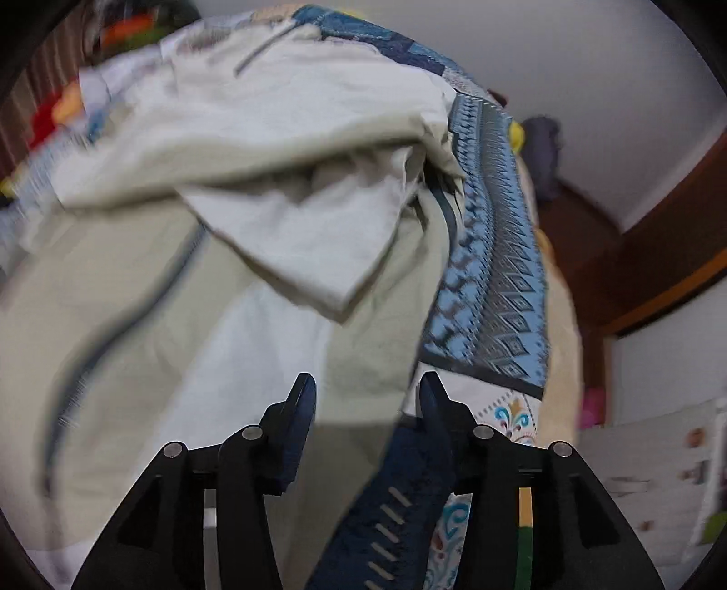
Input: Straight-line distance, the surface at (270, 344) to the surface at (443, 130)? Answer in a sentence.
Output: The direct distance between the surface at (270, 344) and the surface at (443, 130) works out to 6.9 inches.
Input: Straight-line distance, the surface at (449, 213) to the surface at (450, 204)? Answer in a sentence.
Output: The direct distance between the surface at (449, 213) and the surface at (450, 204) works out to 0.3 inches.
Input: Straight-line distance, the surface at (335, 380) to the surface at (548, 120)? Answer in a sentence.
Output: The direct distance between the surface at (335, 380) and the surface at (548, 120) works out to 61.8 inches.
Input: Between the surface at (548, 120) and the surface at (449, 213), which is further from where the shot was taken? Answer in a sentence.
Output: As for the surface at (449, 213) and the surface at (548, 120), the farther away is the surface at (548, 120).
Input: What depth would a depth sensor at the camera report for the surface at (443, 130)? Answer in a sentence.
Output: Along the camera's viewing axis, the surface at (443, 130) is 6.4 inches out.
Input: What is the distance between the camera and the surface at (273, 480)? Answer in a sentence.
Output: Looking through the camera, the surface at (273, 480) is about 2.4 inches away.
